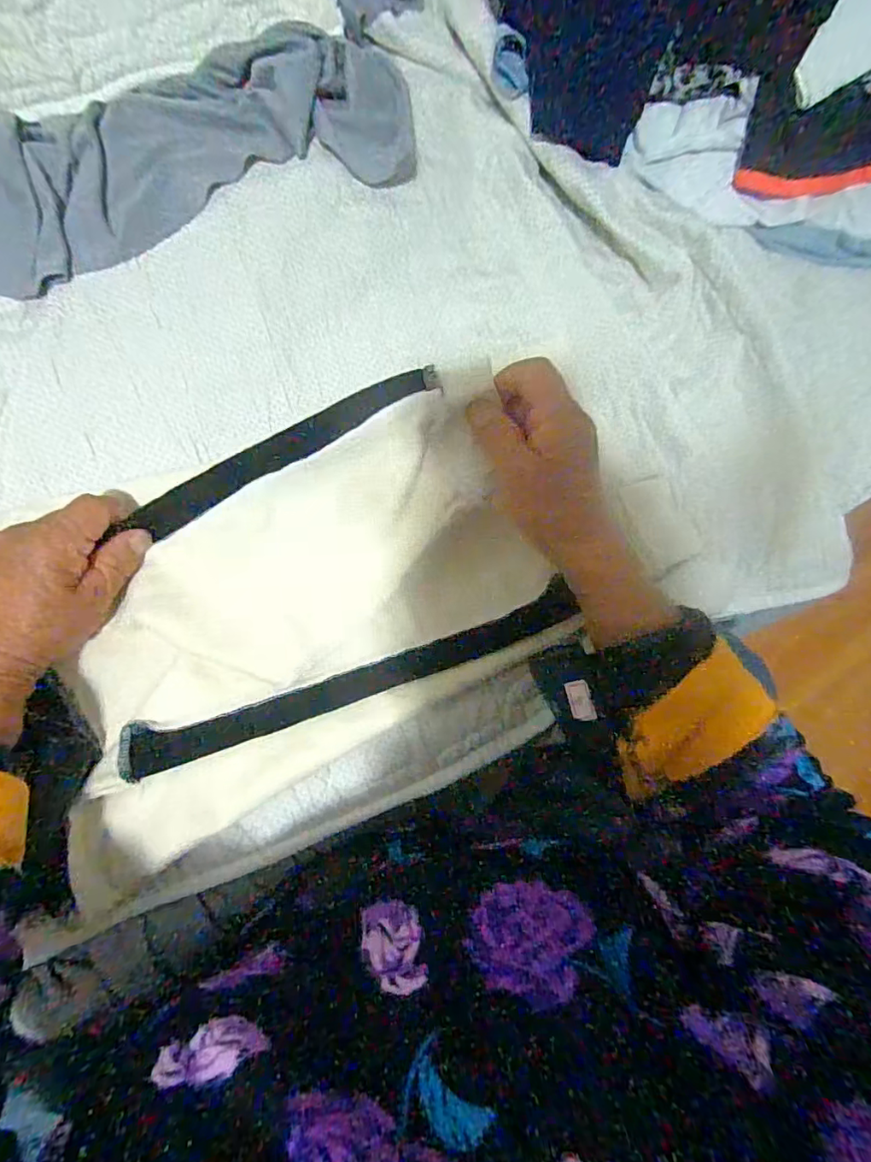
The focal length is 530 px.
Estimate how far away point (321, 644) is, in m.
0.29
